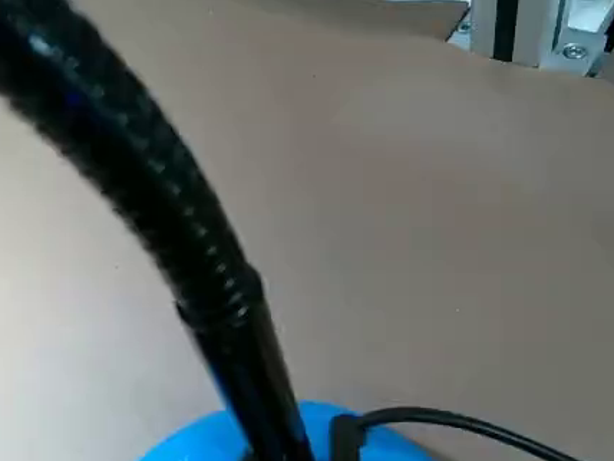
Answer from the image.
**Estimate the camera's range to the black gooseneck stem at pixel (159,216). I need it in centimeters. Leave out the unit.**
5.6

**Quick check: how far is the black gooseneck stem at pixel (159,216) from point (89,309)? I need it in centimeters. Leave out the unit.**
21.7

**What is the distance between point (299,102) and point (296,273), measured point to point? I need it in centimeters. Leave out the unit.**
11.1

